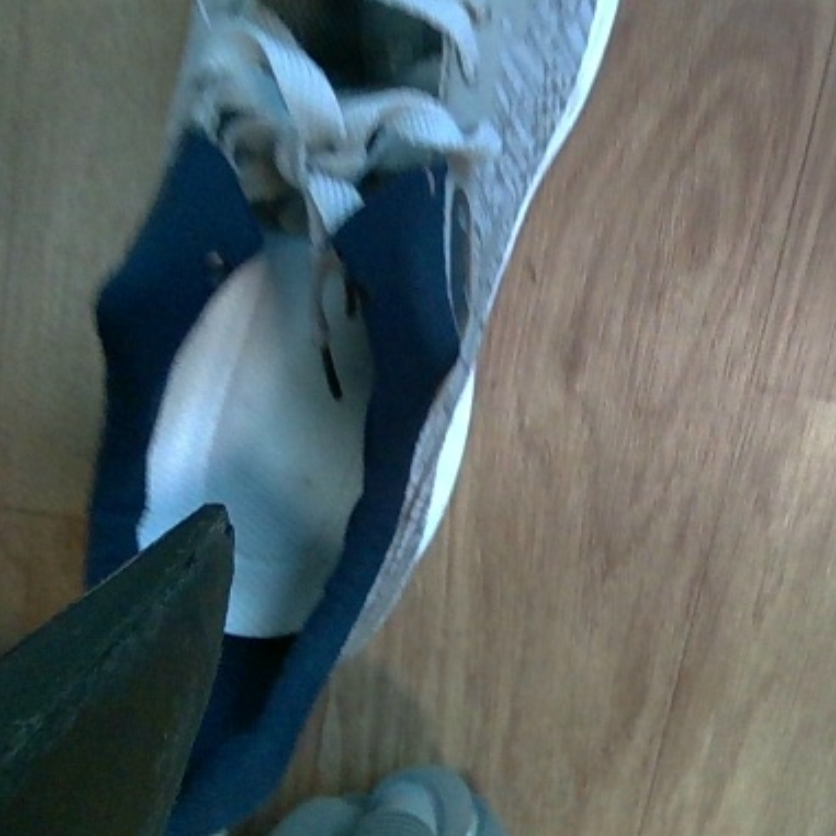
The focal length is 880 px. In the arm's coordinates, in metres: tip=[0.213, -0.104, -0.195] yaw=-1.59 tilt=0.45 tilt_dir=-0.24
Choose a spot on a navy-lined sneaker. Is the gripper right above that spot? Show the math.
Navy-lined sneaker: at (374, 134)
Going straight down, the gripper lands at: (497, 373)
Offset right in the picture ≈ -0.028 m
Offset up in the picture ≈ 0.051 m
Picture right, in the arm's axes = (cos(yaw), sin(yaw)) = (cos(-1.59), sin(-1.59)) = (-0.019, -1.000)
Picture up, in the arm's axes = (-sin(yaw), cos(yaw)) = (1.000, -0.019)
Move = offset right × picture right + offset up × picture up = -0.028 × (-0.019, -1.000) + 0.051 × (1.000, -0.019) = (0.052, 0.027) m
Target = tip + move = (0.213, -0.104) + (0.052, 0.027) = (0.265, -0.077) m
Length of the move = √(0.052² + 0.027²) = 0.059 m
Lined up (within 0.02 m)? 0.059 ≥ 0.02, so no
